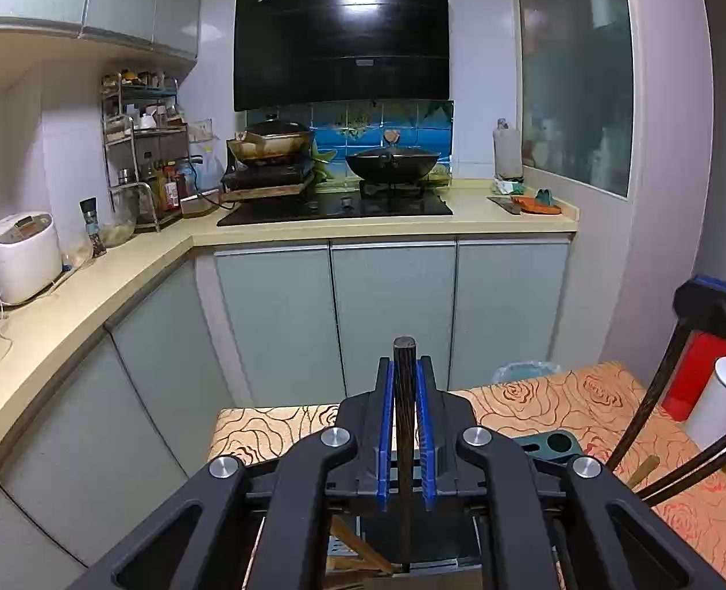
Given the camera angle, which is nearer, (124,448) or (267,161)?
(124,448)

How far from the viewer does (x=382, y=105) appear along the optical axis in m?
1.297

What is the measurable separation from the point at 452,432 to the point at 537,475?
0.98 inches

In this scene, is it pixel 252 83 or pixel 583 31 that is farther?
pixel 252 83

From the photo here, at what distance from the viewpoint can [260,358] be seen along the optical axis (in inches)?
46.52

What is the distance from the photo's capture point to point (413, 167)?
3.507ft

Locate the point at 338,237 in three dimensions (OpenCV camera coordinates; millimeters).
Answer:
(-69, -160, 981)

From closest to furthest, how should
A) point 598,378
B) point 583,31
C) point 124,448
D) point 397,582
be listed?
point 397,582 → point 598,378 → point 124,448 → point 583,31

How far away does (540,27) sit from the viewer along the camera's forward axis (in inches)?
36.27

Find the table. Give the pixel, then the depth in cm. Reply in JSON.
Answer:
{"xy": [602, 396], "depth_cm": 43.6}

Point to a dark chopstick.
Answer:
(404, 453)

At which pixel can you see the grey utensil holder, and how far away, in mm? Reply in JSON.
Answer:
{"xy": [418, 579], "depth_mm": 180}

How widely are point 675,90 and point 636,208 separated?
1.123ft

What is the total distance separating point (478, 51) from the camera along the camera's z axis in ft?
3.823

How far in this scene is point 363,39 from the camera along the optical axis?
3.519ft

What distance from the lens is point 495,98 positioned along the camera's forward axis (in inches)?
49.36

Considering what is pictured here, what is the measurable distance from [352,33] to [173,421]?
4.647ft

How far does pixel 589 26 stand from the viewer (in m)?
0.639

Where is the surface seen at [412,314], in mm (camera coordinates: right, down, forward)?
(151, 61, 1087)

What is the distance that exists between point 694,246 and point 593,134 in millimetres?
447
